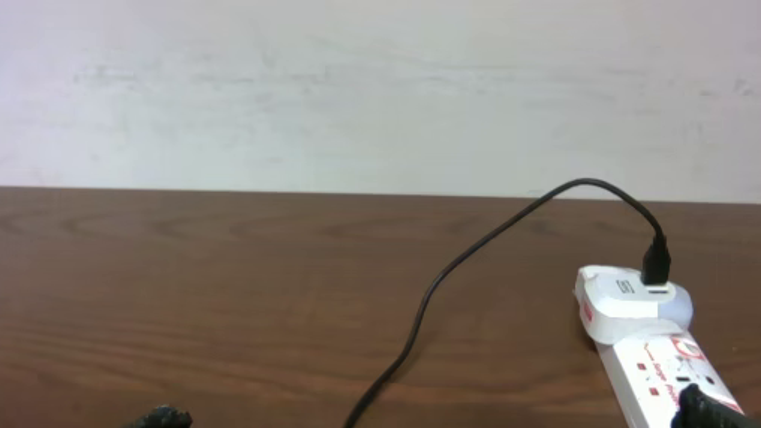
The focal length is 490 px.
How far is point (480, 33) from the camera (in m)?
0.522
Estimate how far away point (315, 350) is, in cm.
36.6
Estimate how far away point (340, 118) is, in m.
0.576
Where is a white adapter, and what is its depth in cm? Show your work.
Pixel: (635, 315)
Opposite edges: (615, 390), (701, 353)
Size in pixels = √((701 − 615)² + (390 − 353)²) = 94 px
Physical size ≈ 6.5 cm
Depth = focal length × physical size / size in pixels = 490 × 6.5 / 94 = 33.9 cm
